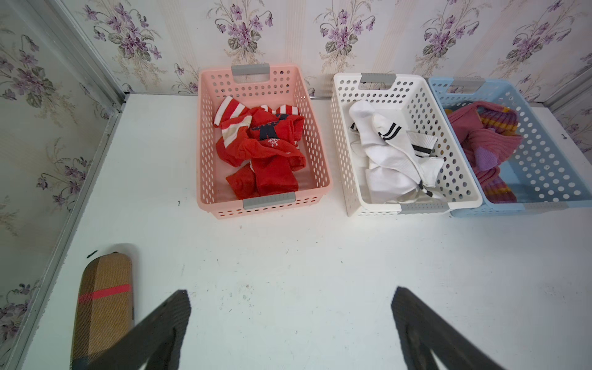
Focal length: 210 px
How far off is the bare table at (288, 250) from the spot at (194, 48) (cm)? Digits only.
43.9
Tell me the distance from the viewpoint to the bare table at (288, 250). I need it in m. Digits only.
0.363
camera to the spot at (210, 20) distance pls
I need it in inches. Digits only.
16.0
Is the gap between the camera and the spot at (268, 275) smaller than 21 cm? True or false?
false
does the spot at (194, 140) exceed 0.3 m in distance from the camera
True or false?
true
